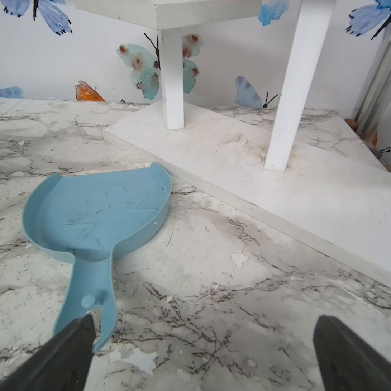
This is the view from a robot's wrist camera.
Where is the white stepped stand at (318, 206) left-right relative to the gripper fingers, and how far? Report lengths in centimeters. Round it. Answer in JSON. Count right as positive.
Answer: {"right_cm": 12}
Where is the blue dustpan at (97, 212) left-right relative to the gripper fingers, and how far? Report lengths in centimeters. Round it. Answer in JSON. Positive means right.
Answer: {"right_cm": -11}
What's the distance to the blue dustpan at (97, 212) from the camera position? Report lengths in centimeters. Round it. Answer in JSON.
Answer: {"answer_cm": 25}
